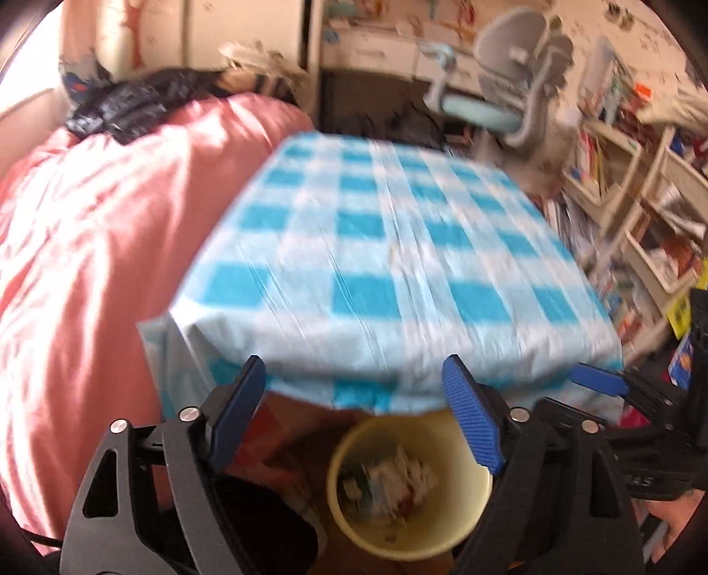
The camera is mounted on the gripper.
Q1. Say the depth of the point at (x=396, y=303).
[a] 225 mm
[b] 486 mm
A1. [a] 225 mm

Q2. Say how much deeper the point at (x=407, y=94) sits than the point at (x=151, y=275).
[a] 1763 mm
[b] 1182 mm
[c] 793 mm
A2. [b] 1182 mm

Q3. How far from the camera would you say the point at (x=278, y=279) is?
[a] 160 mm
[b] 232 mm
[c] 334 mm
[d] 111 mm
A3. [b] 232 mm

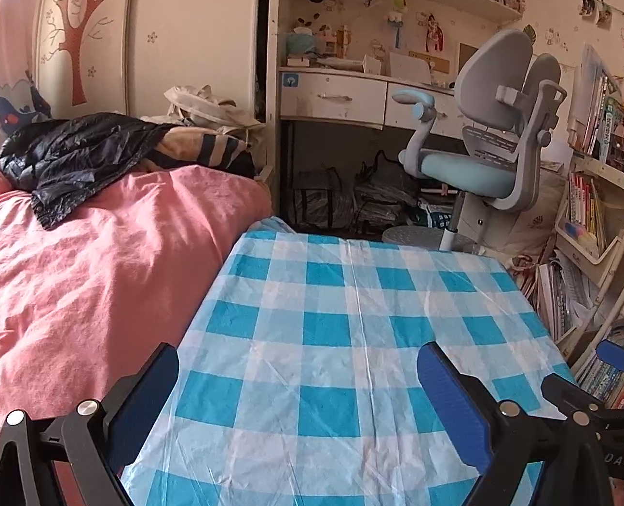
Q4. Say the depth of the point at (x=171, y=48).
[a] 880 mm
[b] 190 mm
[c] 409 mm
A4. [a] 880 mm

Q5. Say how much deeper the point at (x=385, y=275) sits than the point at (x=251, y=503).
[a] 136 mm
[b] 288 mm
A5. [b] 288 mm

Q6. How far from the camera would you say the point at (x=350, y=454) is?
[a] 1997 mm
[b] 437 mm
[c] 934 mm
[d] 205 mm
A6. [d] 205 mm

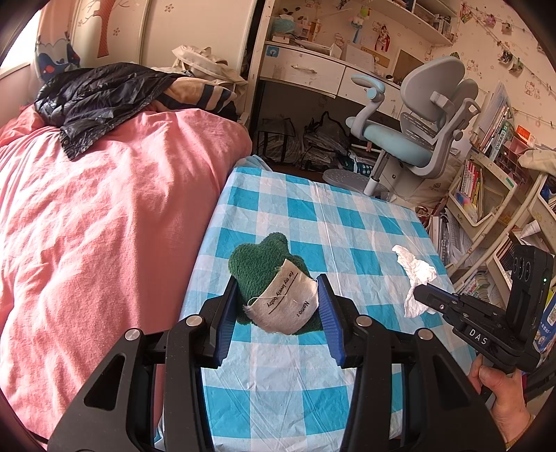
Q7. Say the depth of the point at (x=288, y=45).
[a] 1608 mm
[b] 767 mm
[c] 3371 mm
[d] 366 mm
A7. [b] 767 mm

Q8. Say how much deeper the point at (x=450, y=215) sits than the point at (x=313, y=186).
[a] 615 mm
[b] 328 mm
[c] 175 mm
A8. [b] 328 mm

Q9. How far from the camera would you say the point at (x=235, y=217) is?
[a] 347 mm
[b] 227 mm
A9. [a] 347 mm

